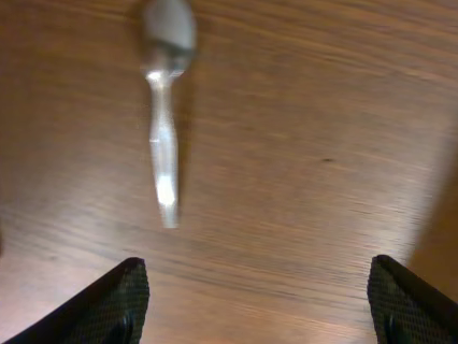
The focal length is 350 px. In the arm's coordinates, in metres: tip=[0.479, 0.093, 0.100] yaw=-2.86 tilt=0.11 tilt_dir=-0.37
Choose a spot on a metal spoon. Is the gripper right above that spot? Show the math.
Metal spoon: pixel (168, 15)
Where the gripper would land: (276, 138)
Gap right in the image ≈ -0.055 m
Gap up in the image ≈ 0.064 m
Image right, in the arm's axes = (cos(yaw), sin(yaw)) = (cos(-2.86), sin(-2.86)) = (-0.961, -0.278)
Image up, in the arm's axes = (-sin(yaw), cos(yaw)) = (0.278, -0.961)
Move = gap right × image right + gap up × image up = -0.055 × (-0.961, -0.278) + 0.064 × (0.278, -0.961) = (0.071, -0.046) m
Target = tip + move = (0.479, 0.093) + (0.071, -0.046) = (0.550, 0.047) m
Length of the move = √(0.071² + (-0.046)²) = 0.085 m
Lined up (within 0.02 m)? 0.085 ≥ 0.02, so no
